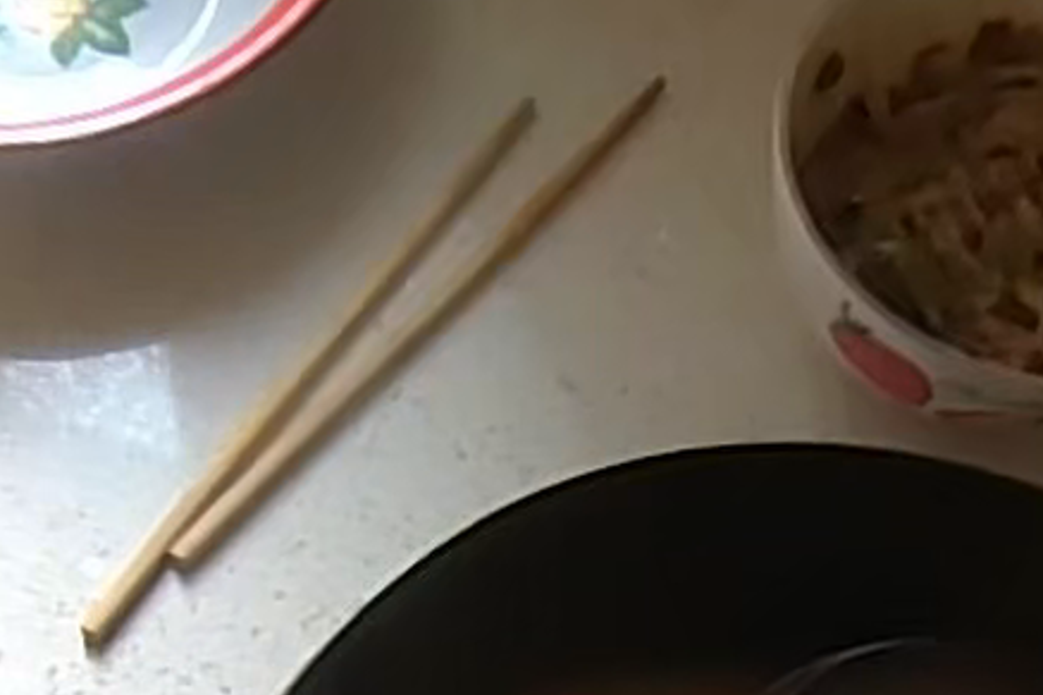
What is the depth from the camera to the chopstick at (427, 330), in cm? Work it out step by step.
Edge pixels: (663, 79), (176, 569)
Actual size across the line of sight ≈ 22.0 cm
Apparent size = √((663 − 176)² + (569 − 79)²) = 691 px
Focal length ≈ 1690 px
Distance from the camera = focal length × actual size ÷ apparent size = 1690 × 22.0 ÷ 691 = 53.8 cm
